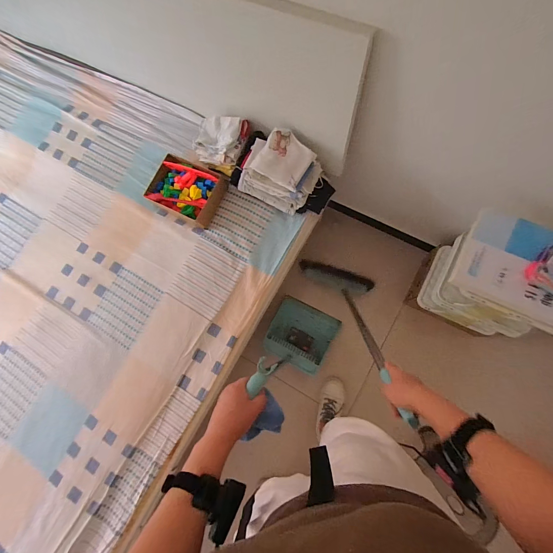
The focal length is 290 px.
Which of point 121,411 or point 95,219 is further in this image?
point 95,219

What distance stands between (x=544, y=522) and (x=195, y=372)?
2.606 ft

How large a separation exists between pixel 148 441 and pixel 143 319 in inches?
14.22

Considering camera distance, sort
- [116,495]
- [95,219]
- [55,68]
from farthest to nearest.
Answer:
[55,68] > [95,219] > [116,495]

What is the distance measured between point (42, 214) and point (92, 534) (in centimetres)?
104.3

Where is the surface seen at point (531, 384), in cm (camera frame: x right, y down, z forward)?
(102.2, 43.2, 118.2)

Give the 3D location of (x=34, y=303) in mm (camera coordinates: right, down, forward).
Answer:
(-820, 91, 998)

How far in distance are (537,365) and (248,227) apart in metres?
1.26

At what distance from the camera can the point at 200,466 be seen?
40.2cm

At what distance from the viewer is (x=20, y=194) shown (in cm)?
108.0

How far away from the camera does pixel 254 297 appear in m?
0.91

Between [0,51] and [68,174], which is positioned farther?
[0,51]

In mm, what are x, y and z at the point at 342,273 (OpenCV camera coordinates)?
(291, -14, 1300)

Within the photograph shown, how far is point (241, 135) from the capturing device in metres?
0.90

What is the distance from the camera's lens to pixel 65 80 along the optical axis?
1116 millimetres

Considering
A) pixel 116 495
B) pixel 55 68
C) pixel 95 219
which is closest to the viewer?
pixel 116 495

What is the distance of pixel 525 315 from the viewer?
2.331ft

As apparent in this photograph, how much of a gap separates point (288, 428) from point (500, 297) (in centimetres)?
91.9

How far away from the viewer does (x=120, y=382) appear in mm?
935

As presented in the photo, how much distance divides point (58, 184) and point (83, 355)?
0.61 m

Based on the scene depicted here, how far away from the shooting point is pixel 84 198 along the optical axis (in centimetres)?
104.2

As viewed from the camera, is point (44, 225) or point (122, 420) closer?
point (122, 420)

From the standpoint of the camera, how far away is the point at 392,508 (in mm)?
239
